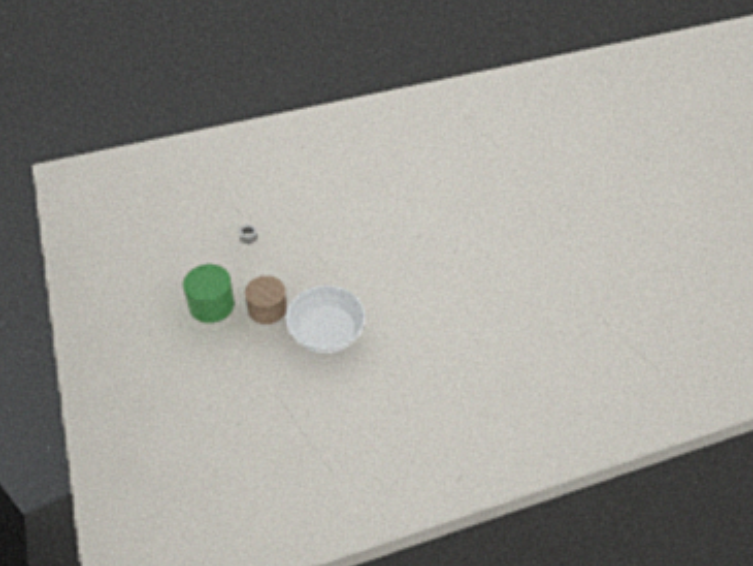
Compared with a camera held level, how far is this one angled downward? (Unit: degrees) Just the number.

50

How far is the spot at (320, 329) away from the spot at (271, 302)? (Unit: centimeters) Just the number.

5.5

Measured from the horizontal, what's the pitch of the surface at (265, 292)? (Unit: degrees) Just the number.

0

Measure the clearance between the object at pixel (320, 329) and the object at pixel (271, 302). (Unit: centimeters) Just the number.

0.6

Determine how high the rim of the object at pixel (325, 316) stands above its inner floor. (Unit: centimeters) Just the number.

1.8

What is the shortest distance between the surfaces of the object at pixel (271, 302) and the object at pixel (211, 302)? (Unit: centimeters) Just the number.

1.3

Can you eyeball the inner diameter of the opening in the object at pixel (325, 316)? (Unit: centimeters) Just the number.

7.3

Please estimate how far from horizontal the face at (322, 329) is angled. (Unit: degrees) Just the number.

0

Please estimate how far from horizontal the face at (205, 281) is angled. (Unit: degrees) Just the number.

0

